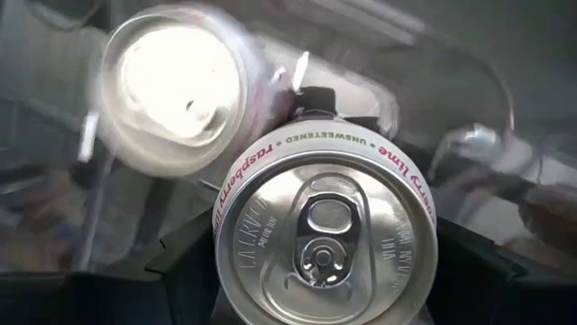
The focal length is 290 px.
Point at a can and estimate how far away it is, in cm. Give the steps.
Pixel: (323, 213)
Edges: (213, 221), (435, 221)
Size in the image = 435 - 213 = 222 px
Real size ≈ 5.8 cm
Distance from the camera = focal length · real size / size in the image = 290 · 5.8 / 222 = 7.6 cm
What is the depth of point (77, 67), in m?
0.23
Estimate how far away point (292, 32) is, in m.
0.21
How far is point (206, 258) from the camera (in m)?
0.08
